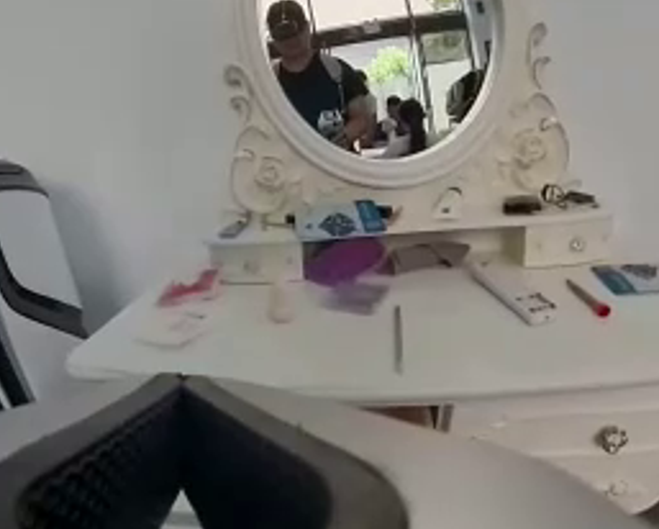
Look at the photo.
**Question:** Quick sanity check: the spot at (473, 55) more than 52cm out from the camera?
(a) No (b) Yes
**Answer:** b

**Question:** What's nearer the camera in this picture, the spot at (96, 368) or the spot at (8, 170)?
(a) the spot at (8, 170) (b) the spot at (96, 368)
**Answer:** b

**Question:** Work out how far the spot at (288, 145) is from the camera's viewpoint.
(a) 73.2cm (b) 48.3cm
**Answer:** a

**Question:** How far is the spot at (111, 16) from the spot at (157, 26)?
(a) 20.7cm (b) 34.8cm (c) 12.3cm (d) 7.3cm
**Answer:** c

